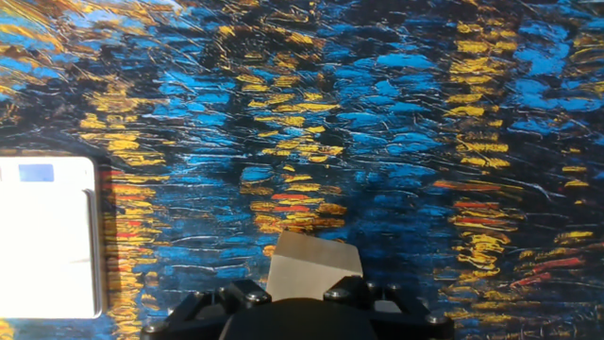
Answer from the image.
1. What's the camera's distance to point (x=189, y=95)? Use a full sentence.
The photo places point (x=189, y=95) at a depth of 31.9 centimetres.
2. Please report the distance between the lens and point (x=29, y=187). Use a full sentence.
Point (x=29, y=187) sits 32.2 centimetres from the camera.
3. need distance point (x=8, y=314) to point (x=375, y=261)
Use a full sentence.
The distance from point (x=8, y=314) to point (x=375, y=261) is 29.0 centimetres.
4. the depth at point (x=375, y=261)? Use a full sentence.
From where the picture was taken, point (x=375, y=261) is about 32.5 centimetres away.
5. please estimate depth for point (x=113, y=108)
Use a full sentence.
Looking through the camera, point (x=113, y=108) is about 32.0 centimetres away.
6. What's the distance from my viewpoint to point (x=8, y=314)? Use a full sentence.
Relative to the camera, point (x=8, y=314) sits at a depth of 33.3 centimetres.
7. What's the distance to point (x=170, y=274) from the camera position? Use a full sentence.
The distance between the lens and point (x=170, y=274) is 33.4 centimetres.
